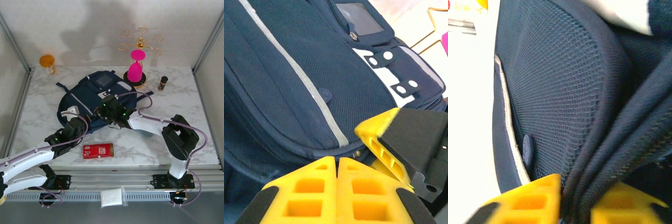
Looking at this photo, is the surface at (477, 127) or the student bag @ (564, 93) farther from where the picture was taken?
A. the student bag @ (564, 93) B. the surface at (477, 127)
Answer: B
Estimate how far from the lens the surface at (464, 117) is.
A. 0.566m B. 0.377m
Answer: A
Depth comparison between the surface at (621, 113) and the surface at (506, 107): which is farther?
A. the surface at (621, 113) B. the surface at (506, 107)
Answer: B
